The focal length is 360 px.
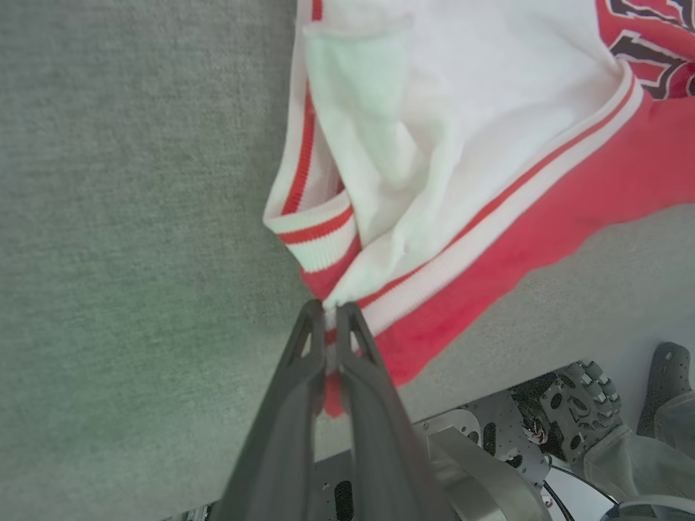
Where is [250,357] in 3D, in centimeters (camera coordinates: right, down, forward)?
(-3.9, 3.9, 14.2)

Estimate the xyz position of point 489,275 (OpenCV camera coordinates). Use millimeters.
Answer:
(63, 7, 162)

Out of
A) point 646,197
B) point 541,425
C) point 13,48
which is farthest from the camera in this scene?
point 541,425

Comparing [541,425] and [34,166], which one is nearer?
[34,166]

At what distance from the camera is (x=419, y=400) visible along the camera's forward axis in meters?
0.189

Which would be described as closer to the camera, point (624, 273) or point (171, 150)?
point (171, 150)

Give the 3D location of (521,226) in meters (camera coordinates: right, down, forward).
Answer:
(0.077, -0.015, 0.160)

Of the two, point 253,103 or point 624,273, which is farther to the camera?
point 624,273

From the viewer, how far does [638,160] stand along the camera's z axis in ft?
0.581

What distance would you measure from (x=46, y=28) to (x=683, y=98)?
28.0 centimetres

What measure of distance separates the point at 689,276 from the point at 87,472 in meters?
0.361

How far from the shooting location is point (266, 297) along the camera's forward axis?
0.450 ft

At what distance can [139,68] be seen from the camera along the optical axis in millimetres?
105

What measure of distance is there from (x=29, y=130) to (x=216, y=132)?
0.053 m

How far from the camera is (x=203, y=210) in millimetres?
121

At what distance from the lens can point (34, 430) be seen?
0.120m

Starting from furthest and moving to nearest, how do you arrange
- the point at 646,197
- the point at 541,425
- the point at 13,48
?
the point at 541,425, the point at 646,197, the point at 13,48

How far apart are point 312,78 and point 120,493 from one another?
0.566 feet

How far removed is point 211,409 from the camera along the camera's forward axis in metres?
0.142

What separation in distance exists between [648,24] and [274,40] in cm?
17.6

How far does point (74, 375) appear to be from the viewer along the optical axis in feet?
0.394

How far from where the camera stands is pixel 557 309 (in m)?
0.205

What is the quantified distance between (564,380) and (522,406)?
7.9 cm
